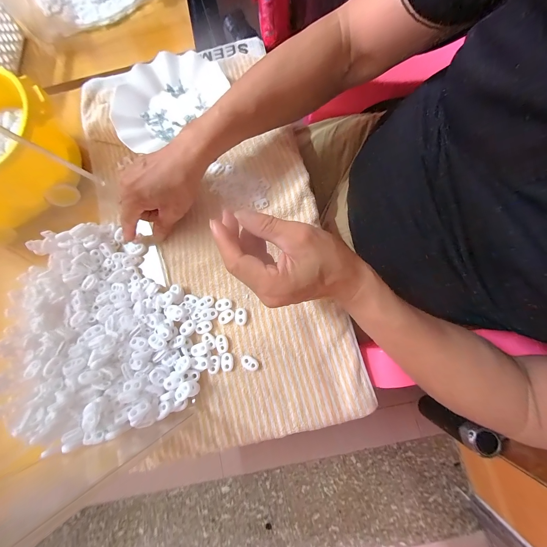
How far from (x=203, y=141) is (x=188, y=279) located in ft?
0.572

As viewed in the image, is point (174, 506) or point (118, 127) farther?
point (174, 506)

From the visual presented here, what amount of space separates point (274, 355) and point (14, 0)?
803 millimetres

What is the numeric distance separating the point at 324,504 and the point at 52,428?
0.801 m

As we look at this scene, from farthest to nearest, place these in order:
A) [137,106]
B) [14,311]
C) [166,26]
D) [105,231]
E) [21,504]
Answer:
[21,504] > [166,26] > [137,106] > [105,231] > [14,311]

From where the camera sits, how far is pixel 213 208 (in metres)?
0.356

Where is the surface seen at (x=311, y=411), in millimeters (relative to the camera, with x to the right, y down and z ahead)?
(46, 169, 297)

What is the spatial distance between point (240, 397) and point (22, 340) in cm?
25.7

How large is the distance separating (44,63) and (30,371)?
56.7 centimetres

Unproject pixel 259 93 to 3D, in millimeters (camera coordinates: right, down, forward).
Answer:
(-16, -208, 282)

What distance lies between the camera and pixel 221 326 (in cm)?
32.1

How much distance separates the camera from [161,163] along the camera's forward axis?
279mm

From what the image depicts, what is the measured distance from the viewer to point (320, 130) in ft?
1.418

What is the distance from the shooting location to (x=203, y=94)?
0.394 meters

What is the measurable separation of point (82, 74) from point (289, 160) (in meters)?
0.419

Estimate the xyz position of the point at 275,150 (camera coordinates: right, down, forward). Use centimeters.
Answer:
(0.4, -18.5, 36.7)

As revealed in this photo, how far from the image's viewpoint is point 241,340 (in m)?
0.318

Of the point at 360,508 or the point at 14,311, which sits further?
the point at 360,508

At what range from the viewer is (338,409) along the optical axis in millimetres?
295

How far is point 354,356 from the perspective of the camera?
0.302 meters

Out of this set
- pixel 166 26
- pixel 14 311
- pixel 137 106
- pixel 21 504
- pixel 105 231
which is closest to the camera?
pixel 14 311

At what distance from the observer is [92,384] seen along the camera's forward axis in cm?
27.3

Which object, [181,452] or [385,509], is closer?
[181,452]
